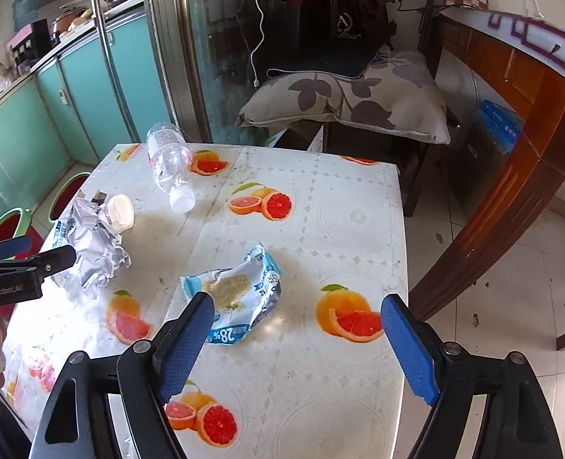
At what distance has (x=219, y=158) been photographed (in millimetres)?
372

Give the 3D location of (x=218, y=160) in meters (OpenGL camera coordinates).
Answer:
(-0.098, 0.104, -0.368)

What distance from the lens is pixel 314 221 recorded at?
292mm

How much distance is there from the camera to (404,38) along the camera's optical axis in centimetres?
66.4

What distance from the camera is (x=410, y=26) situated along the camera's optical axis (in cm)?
61.9

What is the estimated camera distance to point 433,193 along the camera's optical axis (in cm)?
93.8

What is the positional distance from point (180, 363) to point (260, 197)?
0.256 meters

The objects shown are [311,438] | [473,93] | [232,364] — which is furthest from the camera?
[473,93]

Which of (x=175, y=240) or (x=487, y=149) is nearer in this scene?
(x=175, y=240)

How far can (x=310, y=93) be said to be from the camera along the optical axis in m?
0.505

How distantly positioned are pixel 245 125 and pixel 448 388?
64.6cm

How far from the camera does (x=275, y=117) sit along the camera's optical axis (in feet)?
1.830

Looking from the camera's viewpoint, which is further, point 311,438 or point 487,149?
point 487,149

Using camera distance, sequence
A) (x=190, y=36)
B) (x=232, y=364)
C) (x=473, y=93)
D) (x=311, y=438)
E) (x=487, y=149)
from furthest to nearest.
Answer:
(x=473, y=93), (x=487, y=149), (x=190, y=36), (x=232, y=364), (x=311, y=438)

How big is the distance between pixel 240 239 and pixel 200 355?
135 mm

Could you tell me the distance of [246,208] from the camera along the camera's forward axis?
308mm

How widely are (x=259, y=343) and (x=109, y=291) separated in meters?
0.191

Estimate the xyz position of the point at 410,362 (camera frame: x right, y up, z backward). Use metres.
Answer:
(0.047, -0.050, -0.076)

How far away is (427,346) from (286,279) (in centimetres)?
18.7

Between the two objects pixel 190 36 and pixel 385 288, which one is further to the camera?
pixel 190 36

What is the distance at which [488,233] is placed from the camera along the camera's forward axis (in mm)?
250

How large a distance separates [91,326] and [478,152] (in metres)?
1.195

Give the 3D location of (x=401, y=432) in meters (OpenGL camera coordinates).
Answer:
(0.313, -0.550, -0.456)
